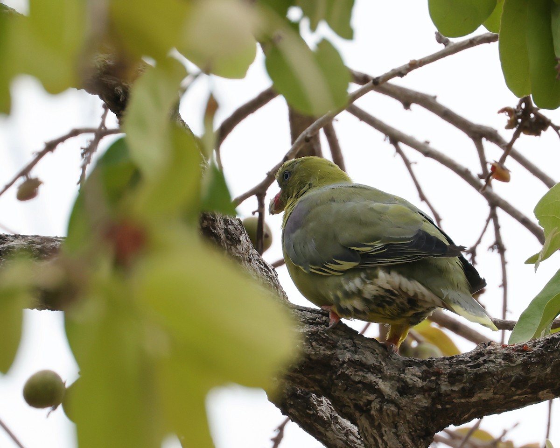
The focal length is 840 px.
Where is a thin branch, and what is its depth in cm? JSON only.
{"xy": [358, 95], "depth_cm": 60.6}
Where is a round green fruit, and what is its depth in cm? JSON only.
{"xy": [44, 389], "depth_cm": 56.7}
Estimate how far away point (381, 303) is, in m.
0.58
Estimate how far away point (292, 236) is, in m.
0.64
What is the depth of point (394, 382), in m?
0.51
